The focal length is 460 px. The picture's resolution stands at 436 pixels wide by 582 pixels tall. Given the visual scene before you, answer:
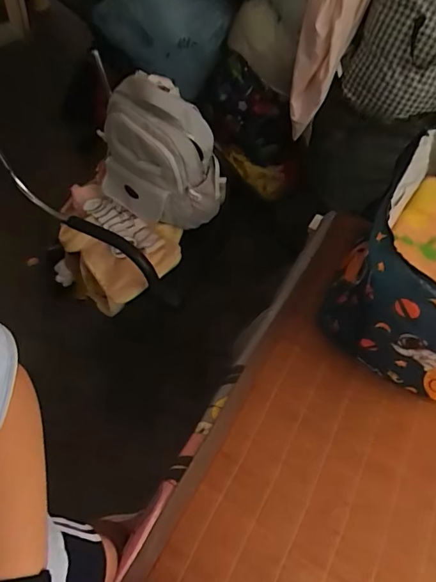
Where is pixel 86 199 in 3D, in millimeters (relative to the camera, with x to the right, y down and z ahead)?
(-382, -265, 1330)

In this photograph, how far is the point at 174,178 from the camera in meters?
1.190

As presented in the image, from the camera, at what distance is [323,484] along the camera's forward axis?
857 mm

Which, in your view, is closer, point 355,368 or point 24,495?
point 24,495

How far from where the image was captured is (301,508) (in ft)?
2.723

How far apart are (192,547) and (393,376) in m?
0.522

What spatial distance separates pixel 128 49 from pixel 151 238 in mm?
1015

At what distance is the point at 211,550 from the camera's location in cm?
78.6

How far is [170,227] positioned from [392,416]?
0.812 meters

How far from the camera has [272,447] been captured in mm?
889

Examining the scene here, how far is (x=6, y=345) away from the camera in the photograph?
0.356m

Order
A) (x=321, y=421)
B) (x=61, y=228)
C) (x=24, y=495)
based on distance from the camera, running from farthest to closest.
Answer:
1. (x=61, y=228)
2. (x=321, y=421)
3. (x=24, y=495)

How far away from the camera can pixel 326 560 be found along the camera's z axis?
0.786m

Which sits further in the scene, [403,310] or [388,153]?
[388,153]

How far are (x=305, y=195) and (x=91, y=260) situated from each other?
0.983 m

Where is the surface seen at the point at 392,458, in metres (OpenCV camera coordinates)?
(0.340, 0.327, 0.892)

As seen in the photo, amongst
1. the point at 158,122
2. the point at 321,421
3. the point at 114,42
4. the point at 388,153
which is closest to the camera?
the point at 321,421

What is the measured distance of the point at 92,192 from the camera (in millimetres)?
1331

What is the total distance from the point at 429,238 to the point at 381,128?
0.678 meters

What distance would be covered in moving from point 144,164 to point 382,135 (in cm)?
82.5

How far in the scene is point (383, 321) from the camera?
85.4 cm

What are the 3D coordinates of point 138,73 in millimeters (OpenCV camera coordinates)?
(-196, -535, 1129)

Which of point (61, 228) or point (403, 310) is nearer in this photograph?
point (403, 310)
